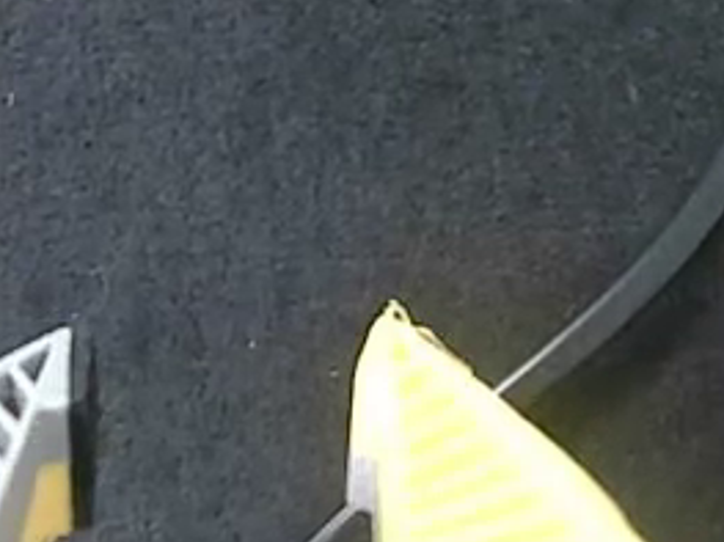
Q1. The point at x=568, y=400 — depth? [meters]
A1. 0.171 m from the camera.

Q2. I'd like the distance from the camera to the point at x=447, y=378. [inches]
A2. Close to 4.8 in.

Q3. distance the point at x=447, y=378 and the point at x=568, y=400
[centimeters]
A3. ~5.1 cm

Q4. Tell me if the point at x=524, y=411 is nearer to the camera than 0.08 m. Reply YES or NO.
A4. NO.

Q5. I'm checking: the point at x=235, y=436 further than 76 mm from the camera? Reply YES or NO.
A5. YES.

